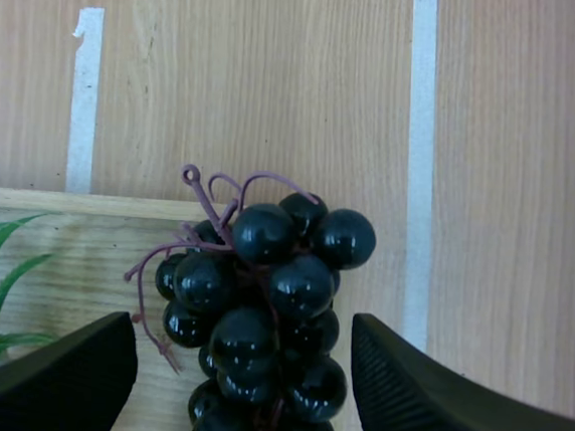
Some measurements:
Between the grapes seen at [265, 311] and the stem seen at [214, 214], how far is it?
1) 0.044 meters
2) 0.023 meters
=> 1
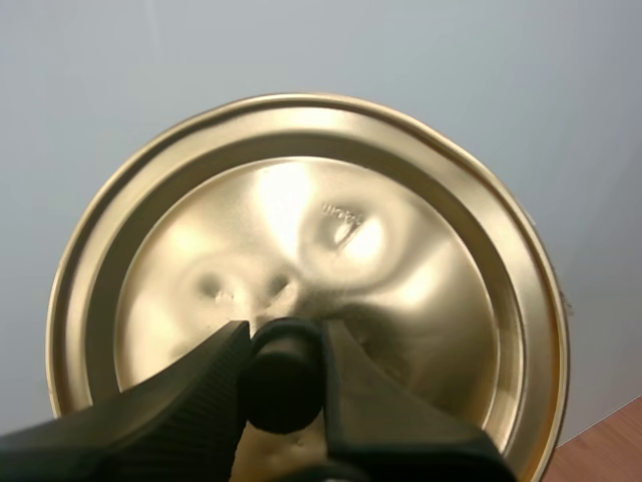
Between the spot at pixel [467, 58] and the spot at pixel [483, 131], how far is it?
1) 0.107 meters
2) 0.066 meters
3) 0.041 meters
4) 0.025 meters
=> 2
